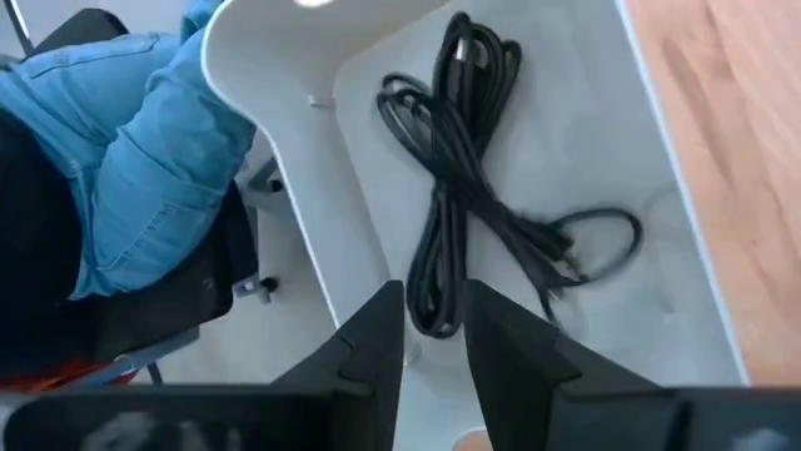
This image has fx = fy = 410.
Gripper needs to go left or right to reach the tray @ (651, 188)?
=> The tray @ (651, 188)? right.
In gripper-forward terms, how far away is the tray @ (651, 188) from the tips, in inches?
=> Around 2.8 inches to go.
